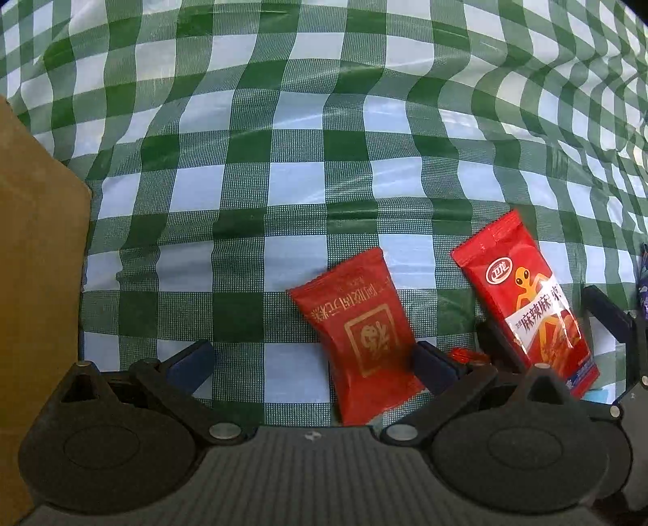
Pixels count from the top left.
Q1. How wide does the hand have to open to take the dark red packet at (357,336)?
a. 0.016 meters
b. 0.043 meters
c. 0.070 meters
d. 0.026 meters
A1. b

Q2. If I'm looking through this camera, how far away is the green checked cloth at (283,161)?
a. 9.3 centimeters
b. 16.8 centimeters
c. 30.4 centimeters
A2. b

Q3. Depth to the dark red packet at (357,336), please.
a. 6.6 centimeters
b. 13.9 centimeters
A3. b

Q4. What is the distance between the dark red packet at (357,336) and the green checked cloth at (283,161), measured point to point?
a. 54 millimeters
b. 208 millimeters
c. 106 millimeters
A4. c

